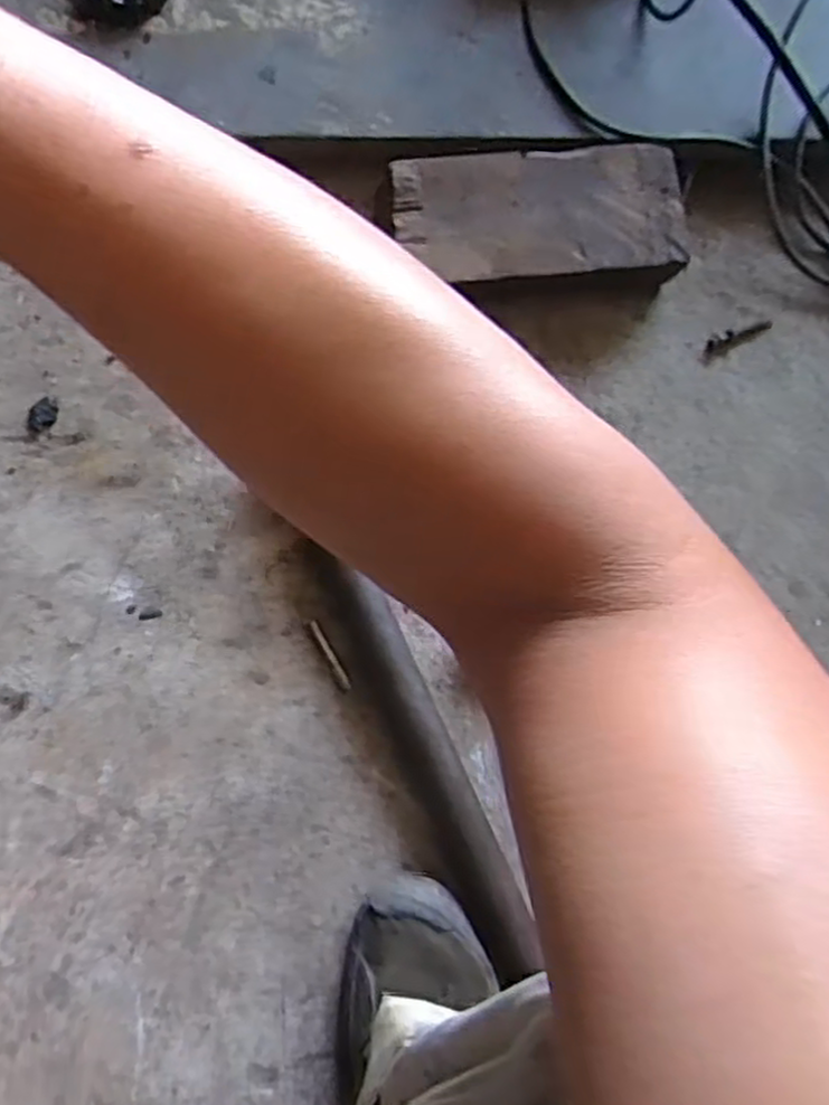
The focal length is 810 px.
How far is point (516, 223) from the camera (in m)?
0.575
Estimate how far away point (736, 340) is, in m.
0.621
